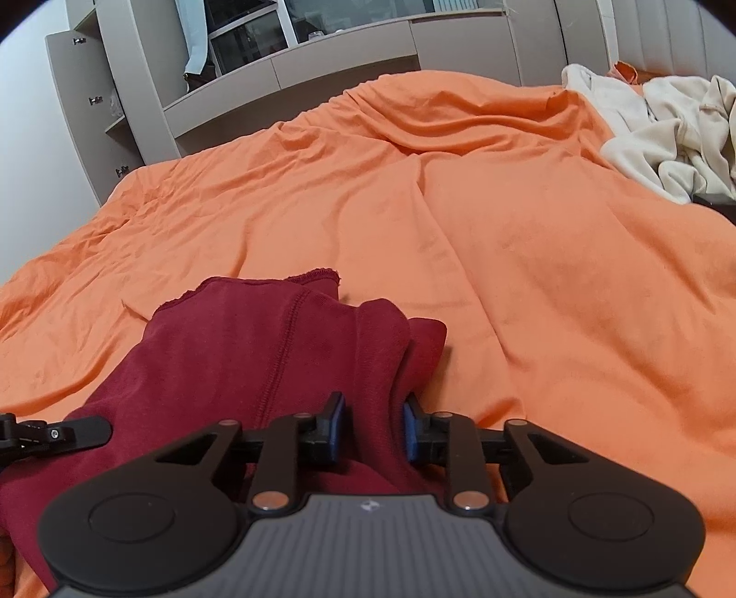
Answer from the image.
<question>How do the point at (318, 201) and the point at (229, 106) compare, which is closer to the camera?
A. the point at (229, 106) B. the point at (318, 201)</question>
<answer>B</answer>
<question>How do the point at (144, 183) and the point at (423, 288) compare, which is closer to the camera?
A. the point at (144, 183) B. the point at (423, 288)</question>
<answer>B</answer>
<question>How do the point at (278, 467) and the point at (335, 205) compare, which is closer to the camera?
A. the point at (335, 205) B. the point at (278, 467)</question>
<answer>B</answer>
